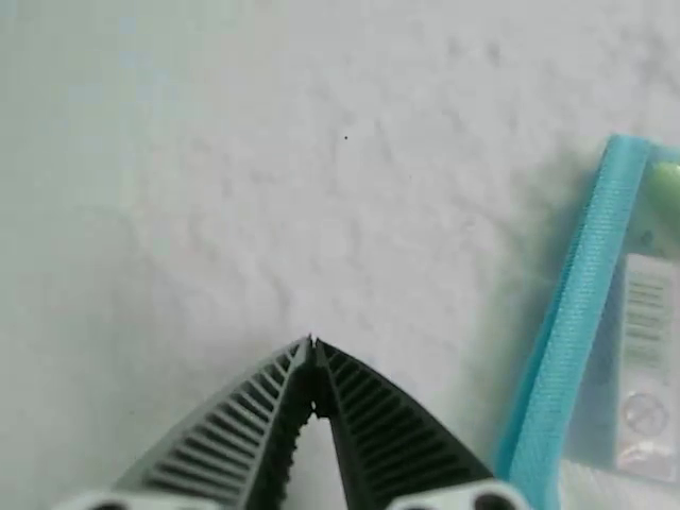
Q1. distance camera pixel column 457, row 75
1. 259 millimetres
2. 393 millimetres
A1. 1

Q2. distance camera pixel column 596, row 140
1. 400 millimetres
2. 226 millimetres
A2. 2

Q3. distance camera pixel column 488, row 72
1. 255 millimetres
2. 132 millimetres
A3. 1

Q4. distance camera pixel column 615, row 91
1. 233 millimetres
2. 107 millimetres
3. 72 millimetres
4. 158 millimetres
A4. 1

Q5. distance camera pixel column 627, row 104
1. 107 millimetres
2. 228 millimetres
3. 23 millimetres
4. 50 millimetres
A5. 2

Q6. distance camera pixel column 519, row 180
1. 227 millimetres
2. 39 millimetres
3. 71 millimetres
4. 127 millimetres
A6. 1

